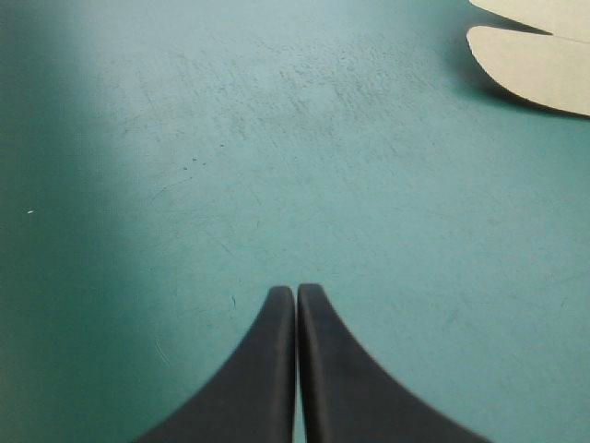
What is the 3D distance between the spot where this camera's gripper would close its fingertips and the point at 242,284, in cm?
20.2

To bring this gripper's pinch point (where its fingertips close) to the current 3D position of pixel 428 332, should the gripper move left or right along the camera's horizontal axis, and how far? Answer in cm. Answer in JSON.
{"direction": "right", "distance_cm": 8.7}

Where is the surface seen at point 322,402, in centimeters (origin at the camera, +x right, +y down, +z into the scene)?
(0.5, 3.0, 6.8)

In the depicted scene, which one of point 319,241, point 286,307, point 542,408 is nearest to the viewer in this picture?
point 286,307

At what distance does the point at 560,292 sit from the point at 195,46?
0.436 m

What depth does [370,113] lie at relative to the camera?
45.8 cm

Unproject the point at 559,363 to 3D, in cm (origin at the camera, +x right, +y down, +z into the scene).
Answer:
(16.7, 10.3, 28.8)

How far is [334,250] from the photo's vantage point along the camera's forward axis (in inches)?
13.36

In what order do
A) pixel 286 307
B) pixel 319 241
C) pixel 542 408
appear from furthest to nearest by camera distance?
pixel 319 241 > pixel 542 408 > pixel 286 307

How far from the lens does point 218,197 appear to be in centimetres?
37.0

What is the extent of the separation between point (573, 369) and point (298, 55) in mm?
399

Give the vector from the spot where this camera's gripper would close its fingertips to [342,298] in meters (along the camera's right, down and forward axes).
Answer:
(0.033, 0.037, 0.192)

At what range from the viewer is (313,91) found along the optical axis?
1.571ft

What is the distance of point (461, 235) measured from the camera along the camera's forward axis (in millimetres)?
355

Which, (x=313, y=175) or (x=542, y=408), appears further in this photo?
(x=313, y=175)

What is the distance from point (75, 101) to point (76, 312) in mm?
237

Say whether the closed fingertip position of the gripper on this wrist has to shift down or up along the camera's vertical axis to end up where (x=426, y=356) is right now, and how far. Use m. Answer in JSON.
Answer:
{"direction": "down", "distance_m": 0.067}

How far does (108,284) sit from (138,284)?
2.0 cm

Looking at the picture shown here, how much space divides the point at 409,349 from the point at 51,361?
0.219 meters

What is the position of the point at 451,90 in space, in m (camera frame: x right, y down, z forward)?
(0.170, -0.115, 0.489)

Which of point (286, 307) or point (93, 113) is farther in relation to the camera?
point (93, 113)

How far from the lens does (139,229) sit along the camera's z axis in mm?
346

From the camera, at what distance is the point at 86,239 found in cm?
33.7

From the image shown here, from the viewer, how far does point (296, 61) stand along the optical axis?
519mm

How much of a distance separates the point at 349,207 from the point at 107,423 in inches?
8.75

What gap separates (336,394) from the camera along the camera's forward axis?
0.229 ft
